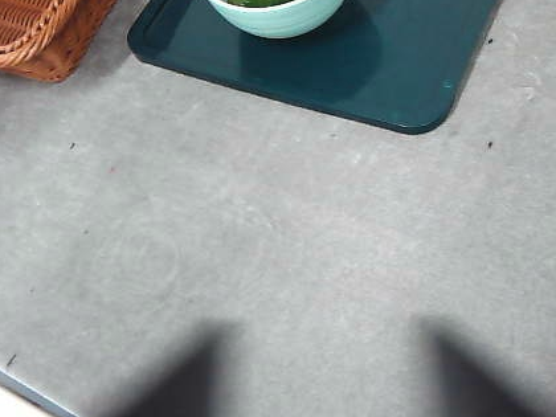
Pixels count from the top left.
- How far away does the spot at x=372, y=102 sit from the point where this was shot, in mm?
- about 401 millimetres
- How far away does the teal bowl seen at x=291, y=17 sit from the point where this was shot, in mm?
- about 397 millimetres
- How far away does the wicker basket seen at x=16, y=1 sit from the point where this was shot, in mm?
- about 534 millimetres
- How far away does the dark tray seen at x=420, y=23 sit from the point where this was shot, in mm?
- about 422 millimetres
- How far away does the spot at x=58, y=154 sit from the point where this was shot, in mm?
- about 457 millimetres
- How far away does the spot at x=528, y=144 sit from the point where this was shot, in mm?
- about 362 millimetres
